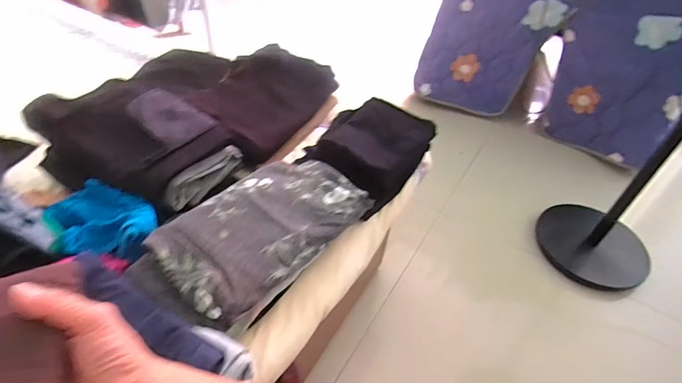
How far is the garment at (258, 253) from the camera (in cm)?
62.7
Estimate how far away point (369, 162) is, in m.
0.762
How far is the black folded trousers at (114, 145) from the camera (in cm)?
75.5
